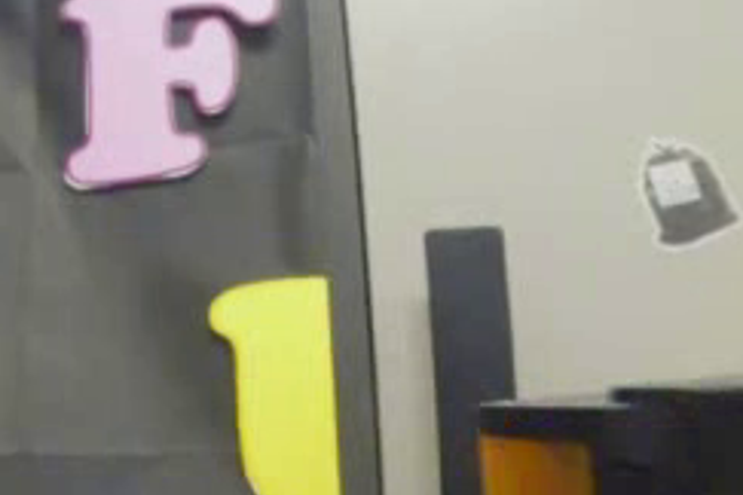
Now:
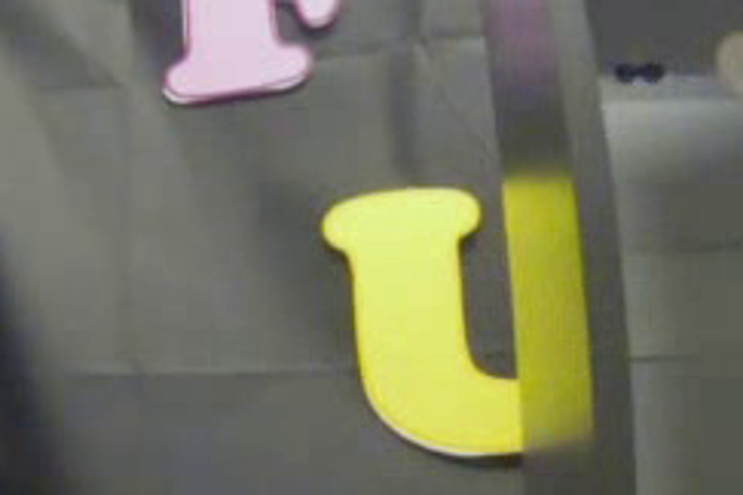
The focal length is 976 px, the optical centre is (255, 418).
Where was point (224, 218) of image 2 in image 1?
[117, 303]
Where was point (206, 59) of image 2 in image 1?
[105, 146]
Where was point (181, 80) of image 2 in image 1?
[81, 167]
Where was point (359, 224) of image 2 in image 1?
[243, 311]
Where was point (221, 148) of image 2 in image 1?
[117, 233]
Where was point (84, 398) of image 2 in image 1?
out of view
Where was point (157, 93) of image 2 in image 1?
[58, 178]
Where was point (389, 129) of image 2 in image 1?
[278, 218]
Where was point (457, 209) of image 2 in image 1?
[328, 300]
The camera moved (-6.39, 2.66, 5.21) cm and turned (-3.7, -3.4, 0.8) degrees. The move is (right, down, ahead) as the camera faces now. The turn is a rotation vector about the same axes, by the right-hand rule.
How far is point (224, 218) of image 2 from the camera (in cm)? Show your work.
In image 1: (117, 303)
Lens distortion: too large to triangulate
Depth ≈ 103.5 cm
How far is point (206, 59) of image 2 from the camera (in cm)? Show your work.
In image 1: (105, 146)
Lens distortion: too large to triangulate
Depth ≈ 106.8 cm
